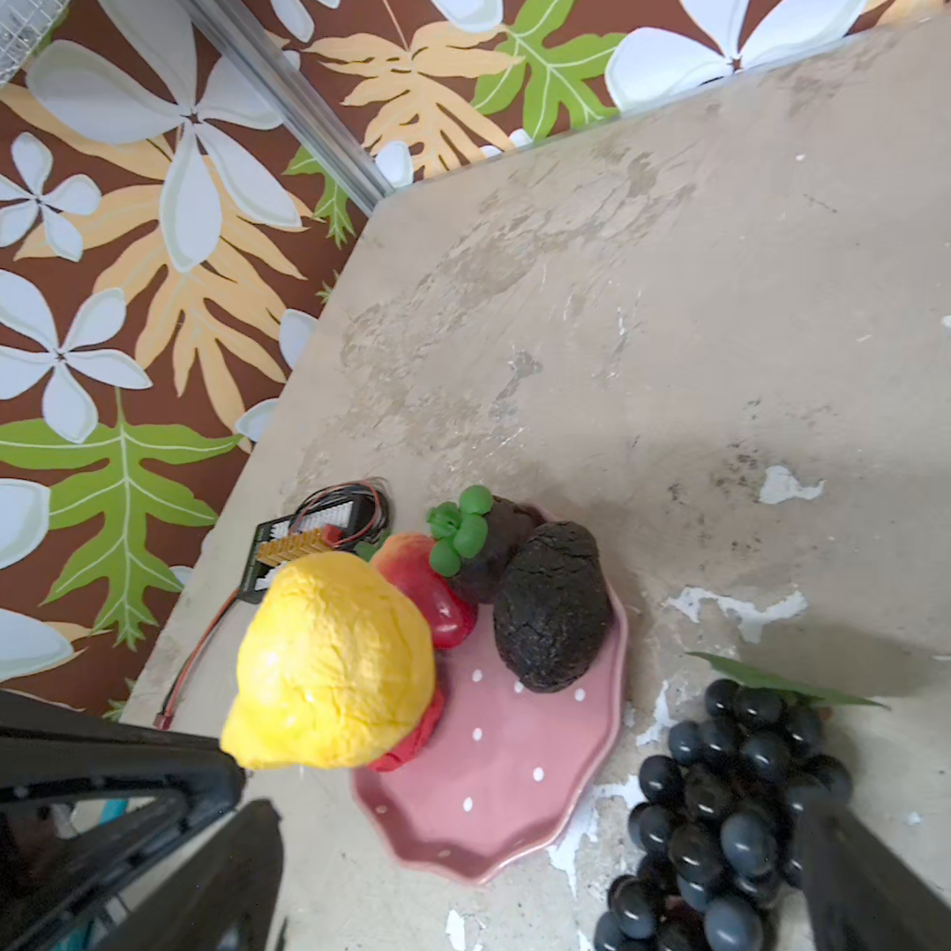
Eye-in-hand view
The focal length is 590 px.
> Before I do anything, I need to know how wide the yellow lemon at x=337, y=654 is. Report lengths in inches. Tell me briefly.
About 2.0 inches.
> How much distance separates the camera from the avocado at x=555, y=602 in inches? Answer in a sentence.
The camera is 11.1 inches from the avocado at x=555, y=602.
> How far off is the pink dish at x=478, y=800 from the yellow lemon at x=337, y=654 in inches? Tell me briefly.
8.2 inches
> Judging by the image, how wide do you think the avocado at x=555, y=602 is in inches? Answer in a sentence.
I'd say 2.3 inches.
